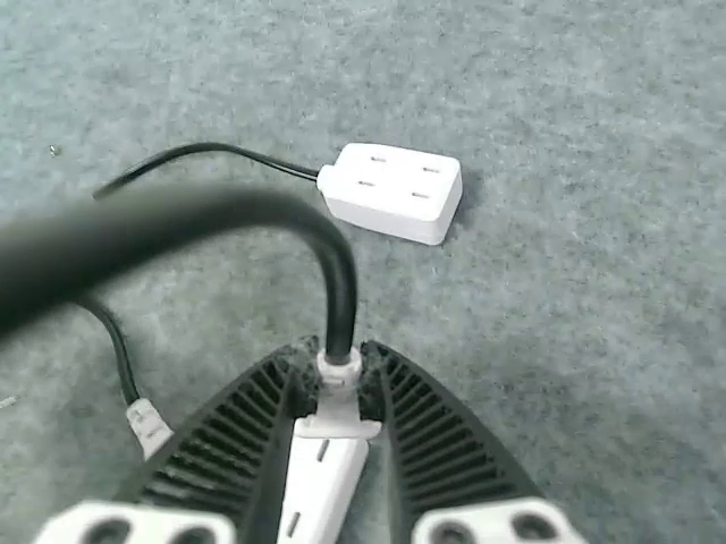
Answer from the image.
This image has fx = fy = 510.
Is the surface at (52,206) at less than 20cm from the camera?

Nope

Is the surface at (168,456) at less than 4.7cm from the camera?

Nope

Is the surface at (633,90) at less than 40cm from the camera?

Yep

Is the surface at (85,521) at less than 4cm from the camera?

Nope

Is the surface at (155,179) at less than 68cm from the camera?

Yep

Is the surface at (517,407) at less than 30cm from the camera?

Yep

